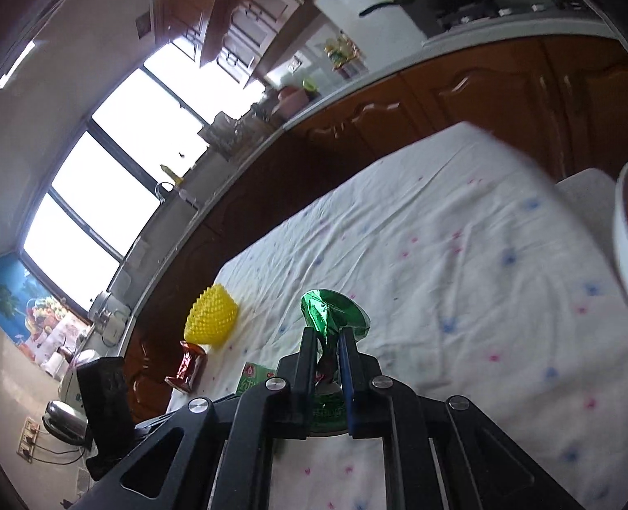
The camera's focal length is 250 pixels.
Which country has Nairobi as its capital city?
Nairobi is the capital of Kenya.
How far back from point (x=509, y=310) is point (x=231, y=235) along the optical axis, in centimeters? Leave out the unit.
123
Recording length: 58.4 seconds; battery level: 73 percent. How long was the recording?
The recording was 58.4 seconds long.
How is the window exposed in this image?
The window is overexposed and looks almost pure white.
How far would I have to move to get from point (x=509, y=310) to the point at (x=334, y=312) in a straight line, in centimeters? Leave out the unit.
12
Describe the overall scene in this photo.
A tilted view of a kitchen shows a table with a white spotted cloth and a few small items, with black gripper jaws reaching in from the bottom. Behind it, brown wooden cabinets and a counter run along the wall beneath a bright window. A colourful picture and a kettle are visible on the left.
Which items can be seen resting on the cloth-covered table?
A bumpy yellow object, a red shiny wrapper, a small green box and a shiny green foil-like object.
